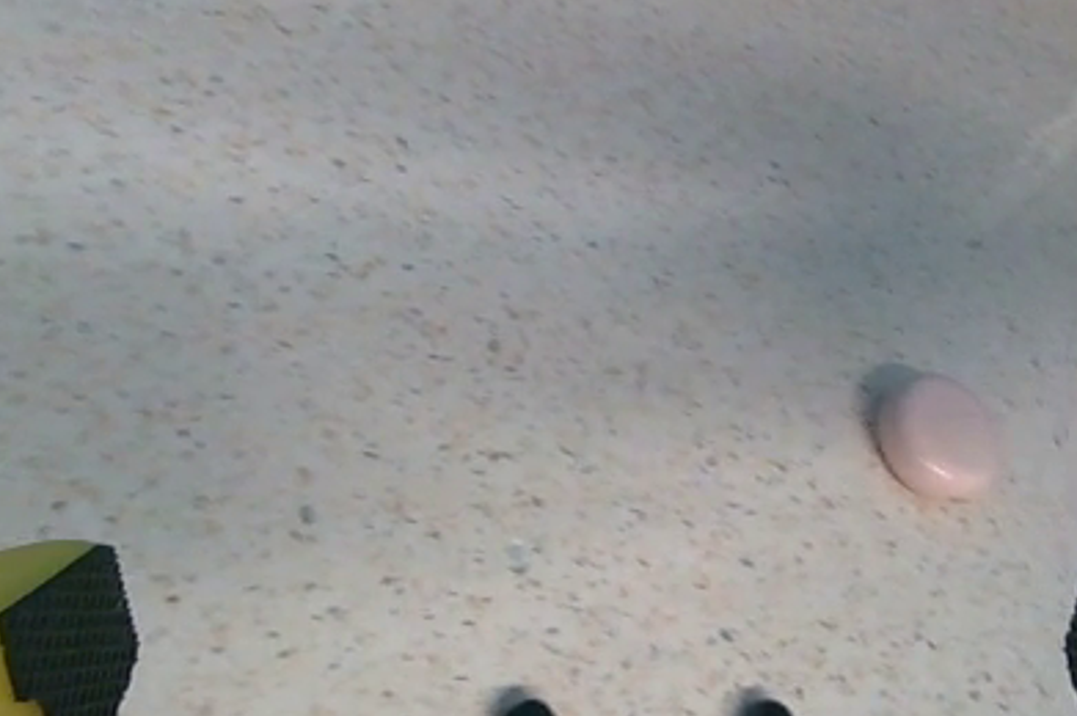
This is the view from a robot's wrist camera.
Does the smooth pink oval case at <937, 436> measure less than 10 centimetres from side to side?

yes

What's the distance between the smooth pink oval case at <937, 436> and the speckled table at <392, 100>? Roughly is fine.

24 centimetres

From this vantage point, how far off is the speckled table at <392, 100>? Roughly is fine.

40 centimetres

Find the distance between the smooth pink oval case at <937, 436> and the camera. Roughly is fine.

40 centimetres

